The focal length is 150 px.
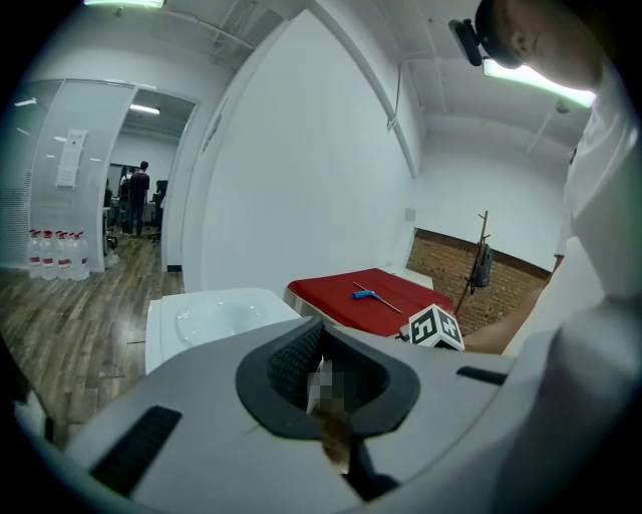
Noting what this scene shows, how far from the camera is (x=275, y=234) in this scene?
571mm

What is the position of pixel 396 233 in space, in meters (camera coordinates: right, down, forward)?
(0.997, -0.264, 1.872)

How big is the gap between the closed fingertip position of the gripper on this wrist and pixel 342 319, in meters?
0.486

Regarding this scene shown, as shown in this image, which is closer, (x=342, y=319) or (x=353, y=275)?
(x=342, y=319)

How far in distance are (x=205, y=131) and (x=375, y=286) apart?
8.506 feet

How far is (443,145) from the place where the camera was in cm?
167.4

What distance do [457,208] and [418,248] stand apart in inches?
32.53

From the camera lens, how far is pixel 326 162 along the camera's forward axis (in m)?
0.648

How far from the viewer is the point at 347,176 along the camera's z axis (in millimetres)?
791

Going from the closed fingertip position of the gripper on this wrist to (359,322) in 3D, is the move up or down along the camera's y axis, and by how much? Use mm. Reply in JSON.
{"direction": "down", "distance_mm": 199}

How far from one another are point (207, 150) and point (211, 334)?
3.182 feet

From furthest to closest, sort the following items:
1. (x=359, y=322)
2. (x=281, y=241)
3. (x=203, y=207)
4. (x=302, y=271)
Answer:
1. (x=302, y=271)
2. (x=281, y=241)
3. (x=359, y=322)
4. (x=203, y=207)

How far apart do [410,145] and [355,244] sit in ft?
4.652

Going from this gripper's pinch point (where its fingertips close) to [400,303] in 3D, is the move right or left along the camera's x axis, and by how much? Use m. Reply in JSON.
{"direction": "right", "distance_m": 0.416}

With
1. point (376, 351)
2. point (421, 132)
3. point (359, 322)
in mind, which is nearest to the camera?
point (376, 351)

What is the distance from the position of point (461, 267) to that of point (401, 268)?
35.07 inches

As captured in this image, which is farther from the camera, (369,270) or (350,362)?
(369,270)

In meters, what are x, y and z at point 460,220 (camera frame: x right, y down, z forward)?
(1.942, -0.459, 1.642)

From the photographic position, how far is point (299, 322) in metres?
0.094

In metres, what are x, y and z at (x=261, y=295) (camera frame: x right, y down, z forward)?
(-0.148, 0.105, 0.354)

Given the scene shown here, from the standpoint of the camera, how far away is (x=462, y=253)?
1673 mm

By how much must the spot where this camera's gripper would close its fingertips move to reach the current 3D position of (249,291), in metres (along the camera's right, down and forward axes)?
(-0.184, 0.040, 0.235)

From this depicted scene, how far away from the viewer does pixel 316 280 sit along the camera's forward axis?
809mm

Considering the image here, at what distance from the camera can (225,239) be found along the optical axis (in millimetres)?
432

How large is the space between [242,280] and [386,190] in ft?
4.415

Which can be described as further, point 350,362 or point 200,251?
point 200,251

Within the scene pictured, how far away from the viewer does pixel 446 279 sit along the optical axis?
1813mm
